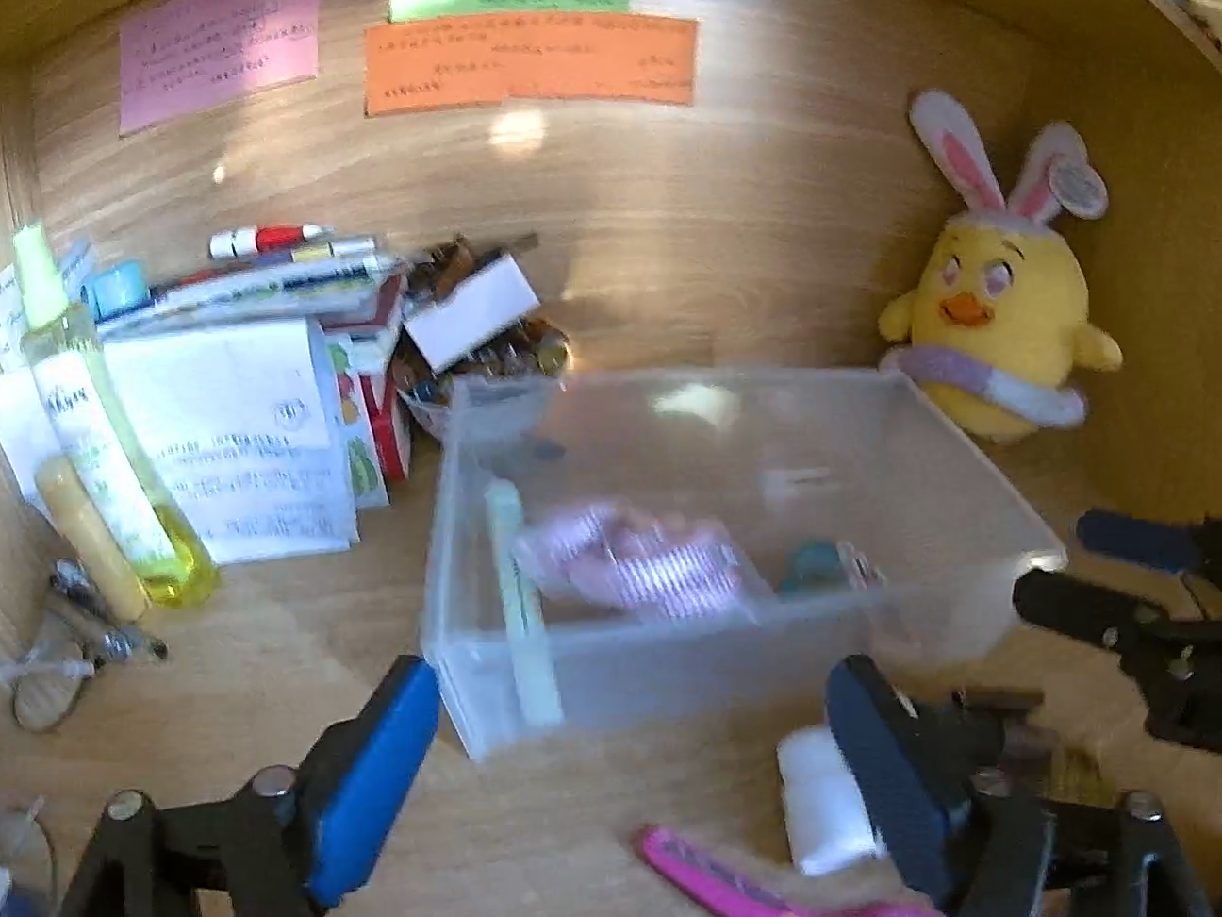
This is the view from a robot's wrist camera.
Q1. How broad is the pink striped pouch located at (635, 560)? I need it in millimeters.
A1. 31 mm

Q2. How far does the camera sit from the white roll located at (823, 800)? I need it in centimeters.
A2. 17.5 cm

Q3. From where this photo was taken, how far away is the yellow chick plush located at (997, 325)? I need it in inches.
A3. 13.1 in

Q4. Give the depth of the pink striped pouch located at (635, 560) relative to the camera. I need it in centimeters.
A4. 16.7 cm

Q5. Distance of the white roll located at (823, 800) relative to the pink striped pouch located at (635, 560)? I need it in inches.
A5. 4.2 in

